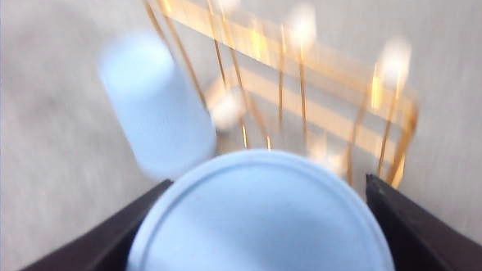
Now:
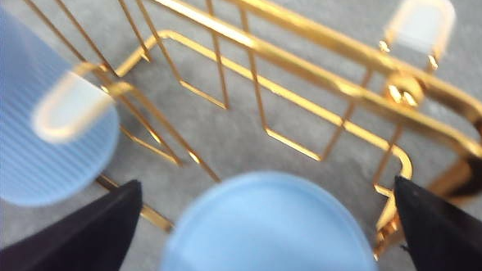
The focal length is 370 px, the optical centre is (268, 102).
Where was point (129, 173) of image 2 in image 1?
hidden
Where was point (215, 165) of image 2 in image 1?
hidden
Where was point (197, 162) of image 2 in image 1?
hidden
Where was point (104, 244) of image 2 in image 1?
on the gripper
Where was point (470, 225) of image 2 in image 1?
on the gripper
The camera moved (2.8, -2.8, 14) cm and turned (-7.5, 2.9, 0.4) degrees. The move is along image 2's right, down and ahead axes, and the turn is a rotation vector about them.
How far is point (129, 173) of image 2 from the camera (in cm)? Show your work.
In image 1: hidden, so can't triangulate
Depth ≈ 26.4 cm
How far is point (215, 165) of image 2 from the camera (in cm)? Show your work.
In image 1: hidden, so can't triangulate
Depth ≈ 26.3 cm
